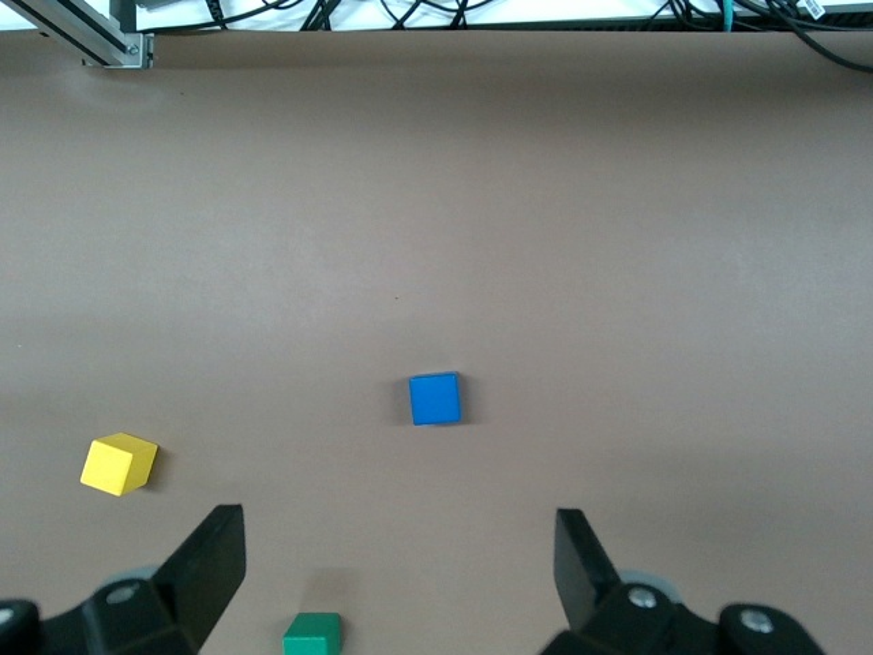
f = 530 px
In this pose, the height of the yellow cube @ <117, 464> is 5 cm.
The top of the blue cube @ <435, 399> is 5 cm above the table.
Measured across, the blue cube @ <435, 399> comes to 5 cm.
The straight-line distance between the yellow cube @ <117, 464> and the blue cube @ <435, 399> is 36 cm.
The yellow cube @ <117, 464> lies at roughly 57 cm from the camera.
